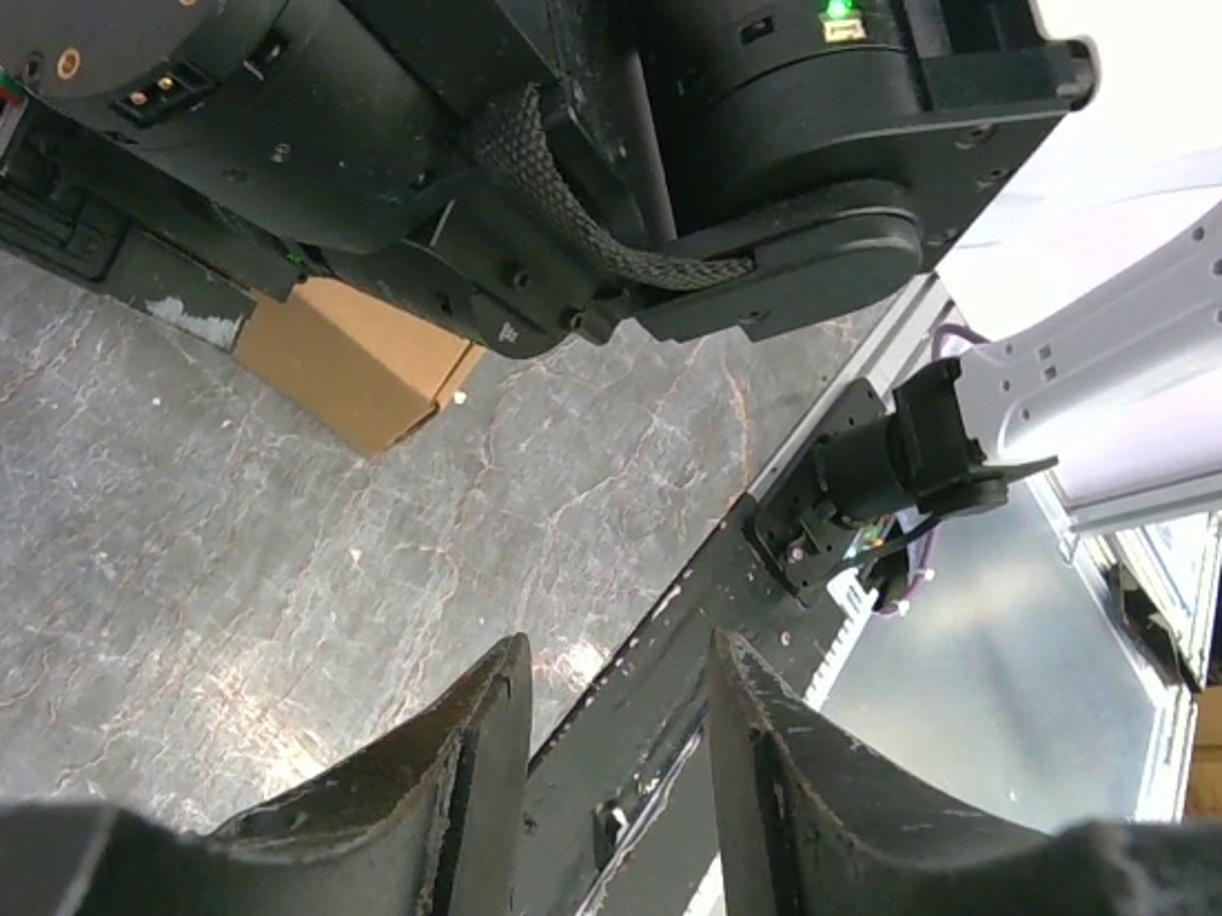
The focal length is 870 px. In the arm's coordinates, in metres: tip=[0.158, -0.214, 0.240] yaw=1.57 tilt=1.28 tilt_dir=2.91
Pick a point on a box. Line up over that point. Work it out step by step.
Box: pixel (355, 360)
Spot straight below the gripper: (238, 750)
Offset right in the picture ~ 0.008 m
Offset up in the picture ~ 0.141 m
Picture right, in the arm's axes = (cos(yaw), sin(yaw)) = (cos(1.57), sin(1.57)) = (0.001, 1.000)
Picture up, in the arm's axes = (-sin(yaw), cos(yaw)) = (-1.000, 0.001)
Move = offset right * picture right + offset up * picture up = 0.008 * (0.001, 1.000) + 0.141 * (-1.000, 0.001) = (-0.141, 0.008) m
Goal = tip + move = (0.158, -0.214) + (-0.141, 0.008) = (0.017, -0.206) m
Distance to move = sqrt((-0.141)**2 + 0.008**2) = 0.141 m
Lined up before the move (within 0.02 m)? 0.141 >= 0.02, so no
